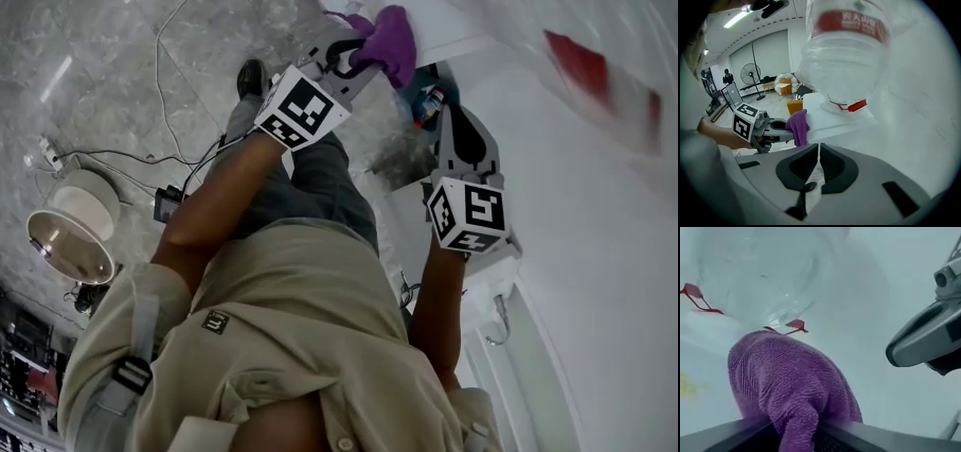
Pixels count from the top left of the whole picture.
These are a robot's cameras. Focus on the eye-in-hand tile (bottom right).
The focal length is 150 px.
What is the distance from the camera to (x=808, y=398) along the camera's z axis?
0.090m

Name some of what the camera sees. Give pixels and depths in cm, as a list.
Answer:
- purple cloth (790, 381): 9.3 cm

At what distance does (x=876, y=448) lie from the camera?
0.202ft

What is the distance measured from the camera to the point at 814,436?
0.085 meters

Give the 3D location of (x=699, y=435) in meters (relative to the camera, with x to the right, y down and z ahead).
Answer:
(-0.062, 0.052, 0.058)

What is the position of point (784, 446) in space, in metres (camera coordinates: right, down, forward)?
(-0.019, 0.062, 0.077)

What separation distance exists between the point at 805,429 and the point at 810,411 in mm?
10

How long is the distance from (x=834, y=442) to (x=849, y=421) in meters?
0.022

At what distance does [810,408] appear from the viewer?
0.087 meters

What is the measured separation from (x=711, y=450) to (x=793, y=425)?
0.045 m

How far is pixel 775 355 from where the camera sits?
0.102m

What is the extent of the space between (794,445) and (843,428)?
3.0 cm

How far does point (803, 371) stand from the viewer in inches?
3.86

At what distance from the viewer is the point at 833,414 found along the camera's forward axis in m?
0.099

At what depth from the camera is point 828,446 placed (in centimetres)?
7.9
